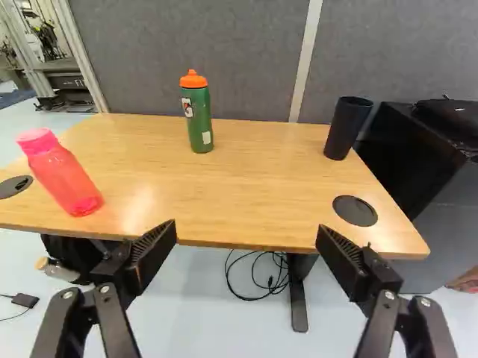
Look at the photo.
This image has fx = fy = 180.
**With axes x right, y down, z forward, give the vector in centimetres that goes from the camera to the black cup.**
28.1, -20.2, 46.7

